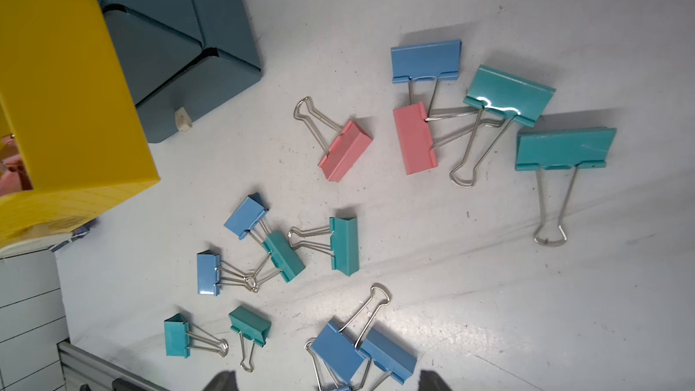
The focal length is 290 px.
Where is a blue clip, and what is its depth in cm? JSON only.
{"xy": [249, 213], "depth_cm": 32.3}
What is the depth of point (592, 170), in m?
0.202
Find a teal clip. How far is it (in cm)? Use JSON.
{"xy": [559, 149], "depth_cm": 19.9}
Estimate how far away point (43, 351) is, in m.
0.594
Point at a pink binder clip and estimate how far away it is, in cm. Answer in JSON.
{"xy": [353, 140], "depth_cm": 25.9}
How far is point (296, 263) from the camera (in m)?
0.309
